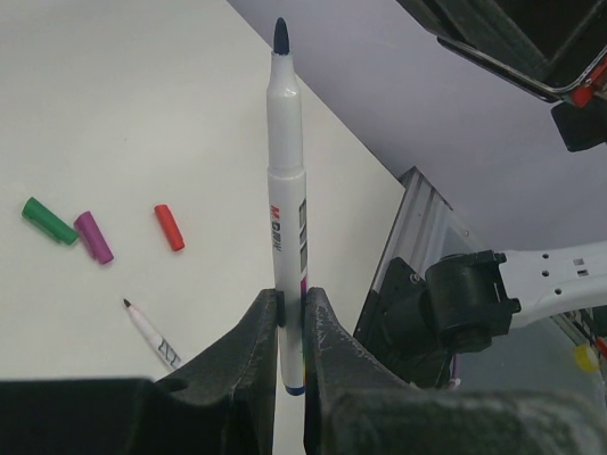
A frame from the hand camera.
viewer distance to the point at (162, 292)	36.4 centimeters.
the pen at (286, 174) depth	11.1 centimeters.
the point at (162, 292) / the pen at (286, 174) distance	28.4 centimeters.
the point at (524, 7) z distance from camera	9.6 centimeters.
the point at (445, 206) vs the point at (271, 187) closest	The point at (271, 187).
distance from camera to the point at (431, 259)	62.4 centimeters.
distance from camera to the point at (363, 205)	59.2 centimeters.
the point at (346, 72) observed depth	64.5 centimeters.
